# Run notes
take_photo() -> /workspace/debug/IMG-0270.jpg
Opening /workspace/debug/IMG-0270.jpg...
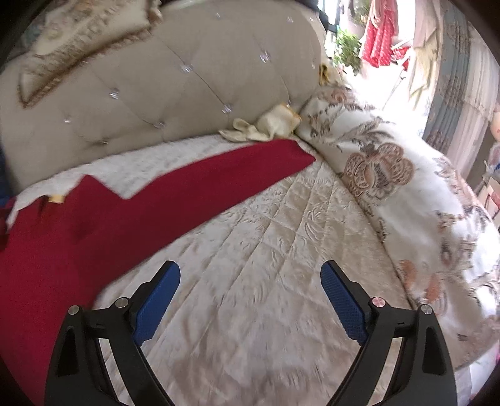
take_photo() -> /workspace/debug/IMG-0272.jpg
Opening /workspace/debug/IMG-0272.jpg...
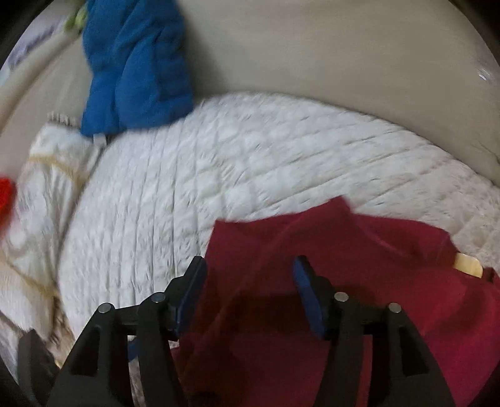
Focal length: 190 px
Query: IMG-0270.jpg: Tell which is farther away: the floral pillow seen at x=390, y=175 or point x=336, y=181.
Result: point x=336, y=181
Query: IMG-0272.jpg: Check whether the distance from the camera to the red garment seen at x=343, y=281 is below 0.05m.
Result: nope
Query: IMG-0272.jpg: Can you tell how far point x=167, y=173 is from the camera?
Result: 0.240m
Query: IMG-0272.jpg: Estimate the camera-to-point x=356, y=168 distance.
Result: 0.160m
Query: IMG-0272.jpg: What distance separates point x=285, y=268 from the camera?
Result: 0.119m
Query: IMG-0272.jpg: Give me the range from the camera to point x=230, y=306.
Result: 0.112m
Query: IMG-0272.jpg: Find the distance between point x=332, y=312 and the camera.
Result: 0.062m
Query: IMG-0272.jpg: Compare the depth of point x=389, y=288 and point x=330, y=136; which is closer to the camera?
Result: point x=389, y=288
